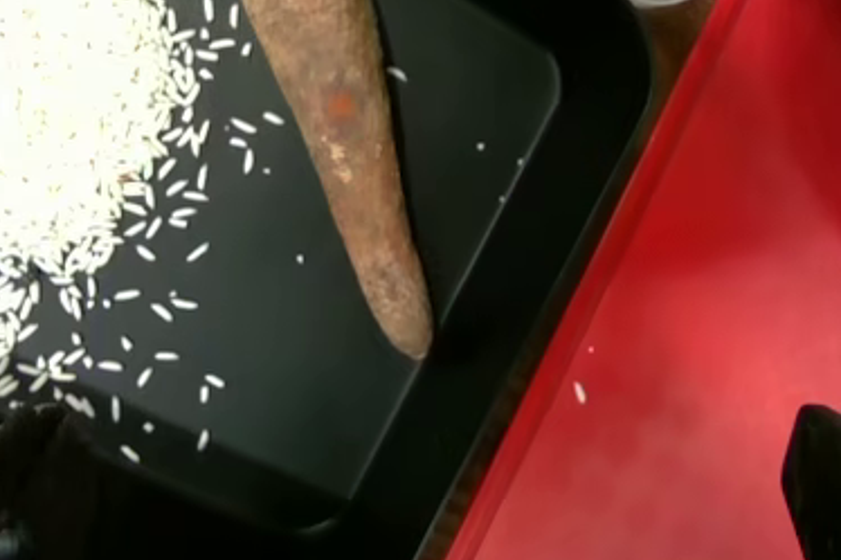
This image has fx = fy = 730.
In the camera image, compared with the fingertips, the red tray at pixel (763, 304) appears higher.
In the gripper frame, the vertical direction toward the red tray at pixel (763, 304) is down.
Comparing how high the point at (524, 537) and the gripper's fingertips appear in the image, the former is lower.
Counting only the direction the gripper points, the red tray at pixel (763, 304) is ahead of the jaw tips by 0.129 m.
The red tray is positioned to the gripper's right.
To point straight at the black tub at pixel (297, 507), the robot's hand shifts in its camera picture down.
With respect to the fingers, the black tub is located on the left.
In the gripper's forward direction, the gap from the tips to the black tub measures 0.080 m.
